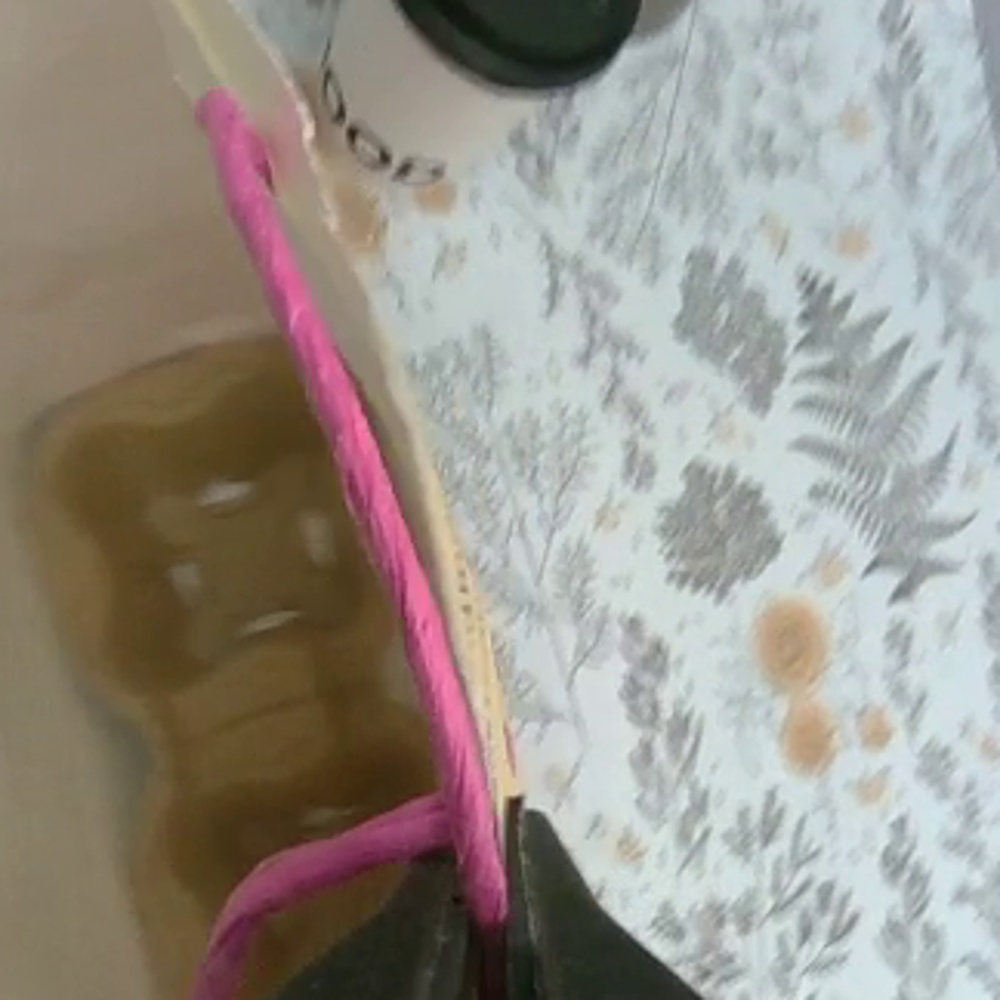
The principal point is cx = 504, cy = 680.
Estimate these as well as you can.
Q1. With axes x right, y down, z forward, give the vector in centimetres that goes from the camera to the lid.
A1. (0.7, -20.0, 35.7)

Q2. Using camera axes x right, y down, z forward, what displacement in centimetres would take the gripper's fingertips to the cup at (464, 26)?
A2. (-1.0, -20.9, 20.1)

